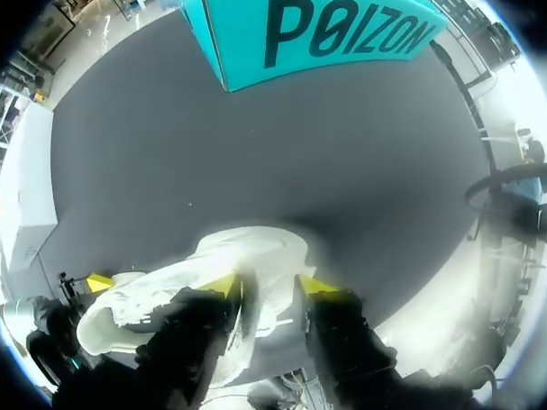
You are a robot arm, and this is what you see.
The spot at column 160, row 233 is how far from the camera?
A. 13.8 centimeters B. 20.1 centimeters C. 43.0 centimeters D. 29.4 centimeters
B. 20.1 centimeters

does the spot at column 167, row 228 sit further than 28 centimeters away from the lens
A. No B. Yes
A. No

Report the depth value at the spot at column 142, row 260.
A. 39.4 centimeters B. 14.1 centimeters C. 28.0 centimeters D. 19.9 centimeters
D. 19.9 centimeters

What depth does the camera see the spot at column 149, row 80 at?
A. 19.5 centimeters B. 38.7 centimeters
A. 19.5 centimeters

